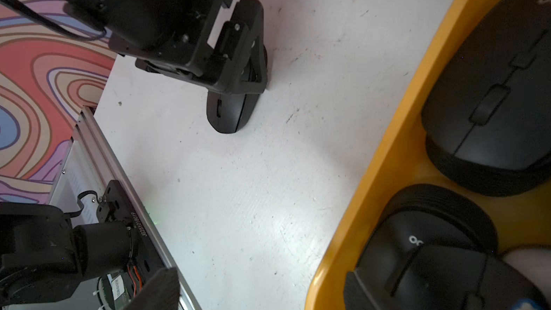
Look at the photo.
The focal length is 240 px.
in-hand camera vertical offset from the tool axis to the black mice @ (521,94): up 0.06 metres
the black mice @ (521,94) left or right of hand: right
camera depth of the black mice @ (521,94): 0.10 metres
